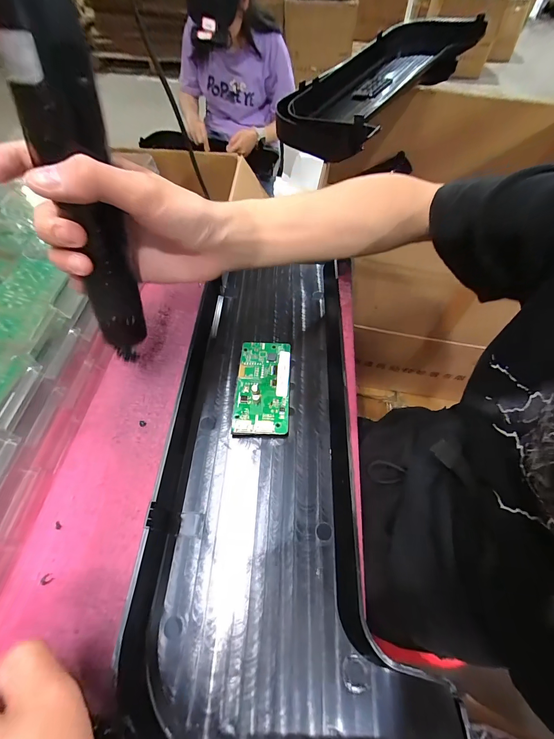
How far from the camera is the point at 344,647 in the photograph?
206mm

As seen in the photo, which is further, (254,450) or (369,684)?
(254,450)

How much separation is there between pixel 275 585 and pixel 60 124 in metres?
0.302

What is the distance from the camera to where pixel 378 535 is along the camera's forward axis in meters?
0.424

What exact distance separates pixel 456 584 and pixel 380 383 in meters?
0.595

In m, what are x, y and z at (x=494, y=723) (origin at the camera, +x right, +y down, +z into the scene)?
(0.379, 0.616, 0.556)

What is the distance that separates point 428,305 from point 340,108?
1.341 feet

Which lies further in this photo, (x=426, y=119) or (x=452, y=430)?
(x=426, y=119)

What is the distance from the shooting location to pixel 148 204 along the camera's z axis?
0.189 meters

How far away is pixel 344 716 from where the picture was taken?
7.40 inches

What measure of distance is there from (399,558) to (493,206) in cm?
40.3

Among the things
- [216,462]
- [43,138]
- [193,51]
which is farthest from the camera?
[193,51]

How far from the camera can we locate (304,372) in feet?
1.017

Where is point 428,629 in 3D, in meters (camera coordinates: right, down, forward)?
(0.171, 0.294, 0.360)

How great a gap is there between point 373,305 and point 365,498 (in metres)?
0.364

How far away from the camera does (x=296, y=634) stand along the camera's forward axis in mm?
211

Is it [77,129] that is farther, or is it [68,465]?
[68,465]

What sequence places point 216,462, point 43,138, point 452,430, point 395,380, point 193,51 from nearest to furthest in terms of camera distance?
point 43,138 → point 216,462 → point 452,430 → point 395,380 → point 193,51

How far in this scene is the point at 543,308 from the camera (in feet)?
0.853

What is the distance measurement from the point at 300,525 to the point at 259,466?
0.178 feet

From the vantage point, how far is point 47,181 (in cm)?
16.3

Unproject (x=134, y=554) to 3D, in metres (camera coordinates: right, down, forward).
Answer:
(-0.102, 0.133, 0.236)

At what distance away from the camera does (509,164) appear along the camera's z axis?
0.743m
